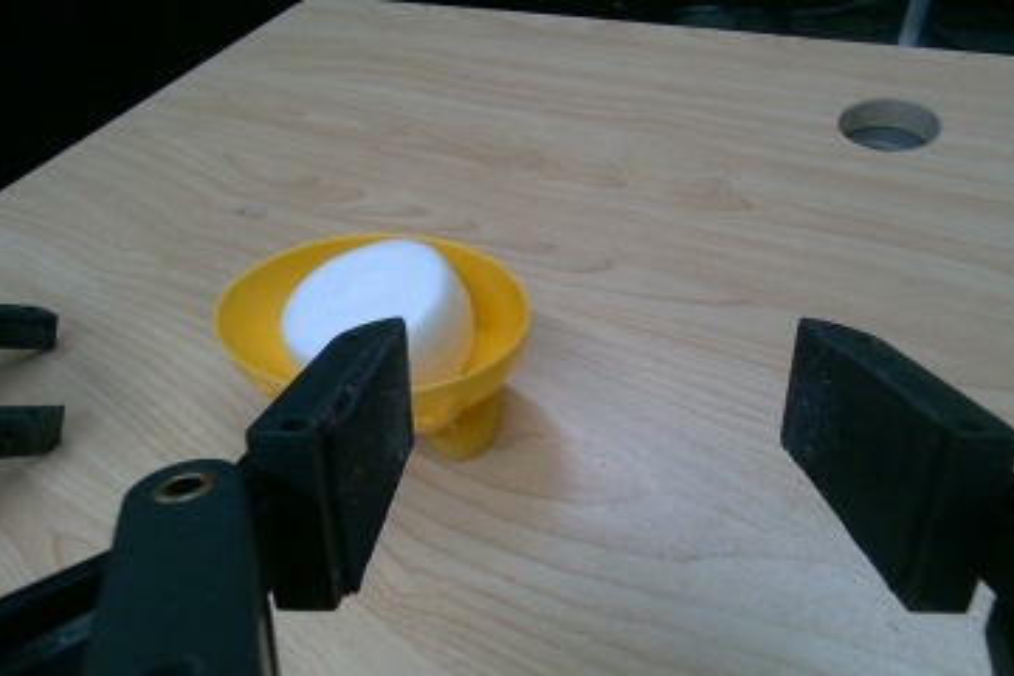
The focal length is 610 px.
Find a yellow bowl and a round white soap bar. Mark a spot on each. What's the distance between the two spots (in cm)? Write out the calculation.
Yellow bowl: at (460, 401), depth ≈ 20.2 cm
Round white soap bar: at (390, 280), depth ≈ 21.6 cm
Difference across the image ≈ 4.9 cm
Depth difference = 21.6 − 20.2 = 1.4 cm
Straight-line distance = √(difference across the image² + depth difference²) = √(4.9² + 1.4²) = 5.1 cm
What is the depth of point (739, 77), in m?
0.381
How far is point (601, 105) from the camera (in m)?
0.387
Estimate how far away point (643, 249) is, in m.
0.298
